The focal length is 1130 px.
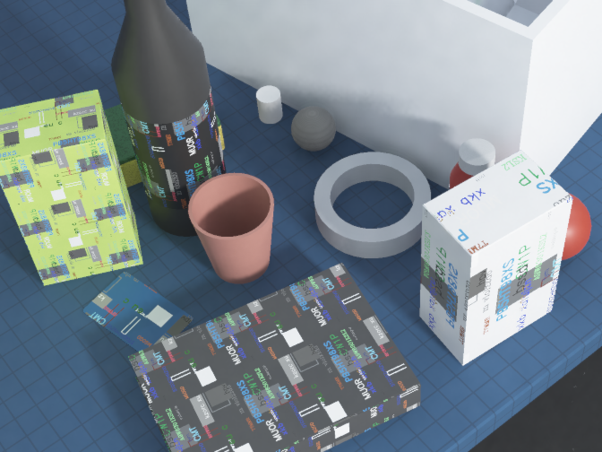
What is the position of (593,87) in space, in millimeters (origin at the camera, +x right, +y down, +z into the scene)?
(267, -126, 1031)

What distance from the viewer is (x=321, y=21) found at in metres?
1.00

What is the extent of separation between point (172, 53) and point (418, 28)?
0.20 m

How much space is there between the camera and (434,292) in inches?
35.68

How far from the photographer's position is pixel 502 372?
3.030 feet

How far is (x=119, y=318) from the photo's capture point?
0.98m

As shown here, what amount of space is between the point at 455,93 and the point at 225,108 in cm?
27.7

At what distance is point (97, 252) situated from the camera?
990 millimetres

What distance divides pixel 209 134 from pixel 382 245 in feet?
0.59

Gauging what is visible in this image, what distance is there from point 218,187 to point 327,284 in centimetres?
12.8

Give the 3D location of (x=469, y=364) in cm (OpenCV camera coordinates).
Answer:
(13.9, 11.4, 93.0)

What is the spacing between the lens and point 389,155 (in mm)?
1046

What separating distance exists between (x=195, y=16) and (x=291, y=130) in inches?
6.39

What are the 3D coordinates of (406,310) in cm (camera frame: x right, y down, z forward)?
(9.0, 7.3, 96.7)

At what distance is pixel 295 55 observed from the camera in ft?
3.48

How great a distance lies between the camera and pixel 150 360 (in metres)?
0.92

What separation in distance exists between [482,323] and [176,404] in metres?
0.25

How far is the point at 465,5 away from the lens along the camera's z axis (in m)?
0.88
